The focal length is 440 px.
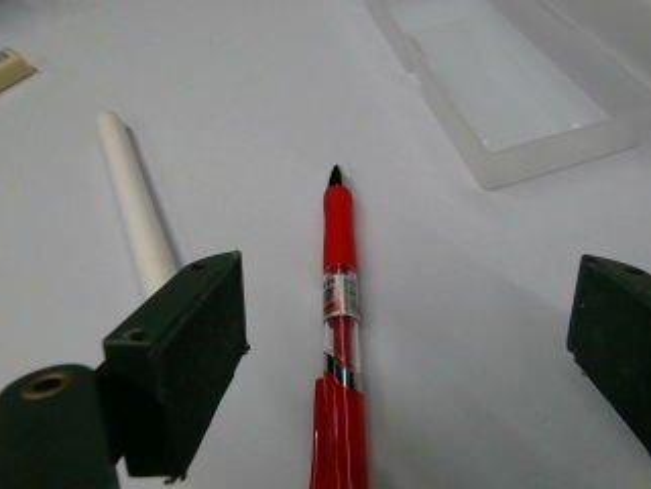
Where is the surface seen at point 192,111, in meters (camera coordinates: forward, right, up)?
(0.246, -0.072, 0.072)

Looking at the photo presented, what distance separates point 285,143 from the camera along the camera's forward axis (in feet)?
0.70

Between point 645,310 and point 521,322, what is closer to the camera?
point 645,310

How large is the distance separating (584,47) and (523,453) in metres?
0.20

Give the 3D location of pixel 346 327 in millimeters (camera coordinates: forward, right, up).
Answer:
(138, 7, -26)

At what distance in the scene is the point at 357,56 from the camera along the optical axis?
0.25 meters

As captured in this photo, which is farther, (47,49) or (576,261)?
(47,49)

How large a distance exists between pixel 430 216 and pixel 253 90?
0.13 meters

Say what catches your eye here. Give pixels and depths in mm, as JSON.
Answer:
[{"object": "red pen", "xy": [336, 306], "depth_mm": 142}]

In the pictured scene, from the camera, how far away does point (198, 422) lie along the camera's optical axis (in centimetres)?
7.6

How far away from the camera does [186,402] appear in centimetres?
7.2

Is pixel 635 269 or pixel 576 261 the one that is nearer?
pixel 635 269

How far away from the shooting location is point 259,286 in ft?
0.54

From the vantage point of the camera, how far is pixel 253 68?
0.857 ft

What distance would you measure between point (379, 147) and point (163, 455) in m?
0.16

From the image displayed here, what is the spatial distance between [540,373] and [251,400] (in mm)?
87

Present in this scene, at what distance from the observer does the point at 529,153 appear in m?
0.16

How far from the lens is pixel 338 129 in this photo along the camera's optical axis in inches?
8.34
